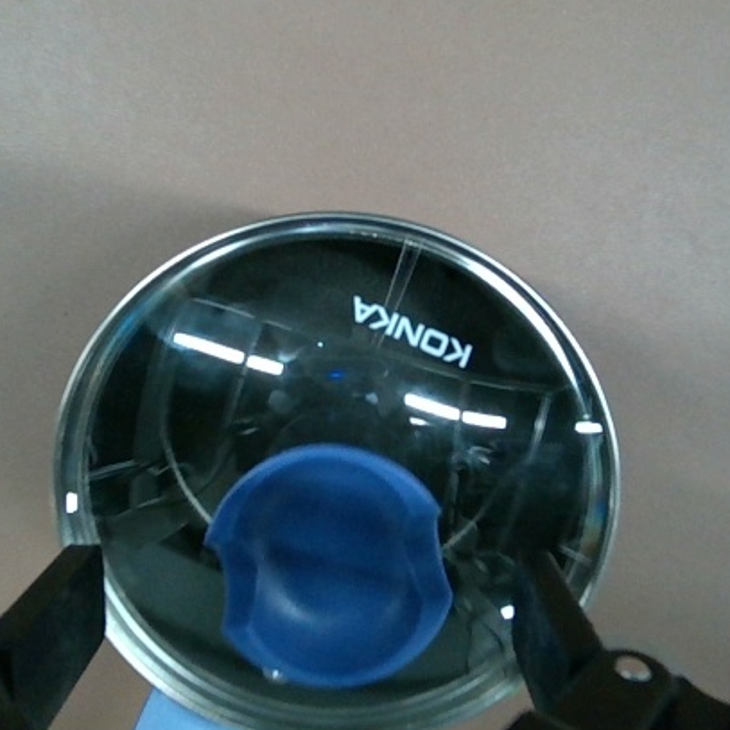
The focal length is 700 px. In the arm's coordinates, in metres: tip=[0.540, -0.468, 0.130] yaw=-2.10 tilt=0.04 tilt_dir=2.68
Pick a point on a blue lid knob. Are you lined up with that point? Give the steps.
Blue lid knob: at (332, 565)
Spot straight below the gripper: (310, 586)
Offset right in the image ≈ 0.005 m
Offset up in the image ≈ 0.005 m
Image right, in the arm's axes = (cos(yaw), sin(yaw)) = (cos(-2.10), sin(-2.10)) = (-0.505, -0.863)
Image up, in the arm's axes = (-sin(yaw), cos(yaw)) = (0.863, -0.505)
Move = offset right × image right + offset up × image up = 0.005 × (-0.505, -0.863) + 0.005 × (0.863, -0.505) = (0.002, -0.007) m
New position = tip + move = (0.540, -0.468) + (0.002, -0.007) = (0.542, -0.475) m
Length of the move = √(0.002² + (-0.007)²) = 0.007 m
Lined up (within 0.02 m)? 0.007 < 0.02, so yes
